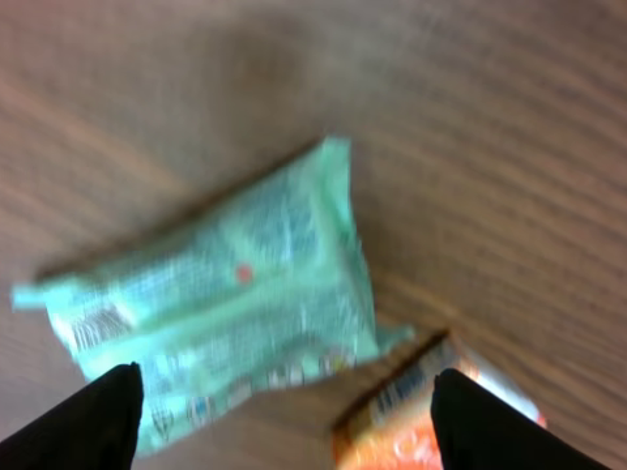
The gap between the jaw tips and the teal pouch is about 6.7 cm.
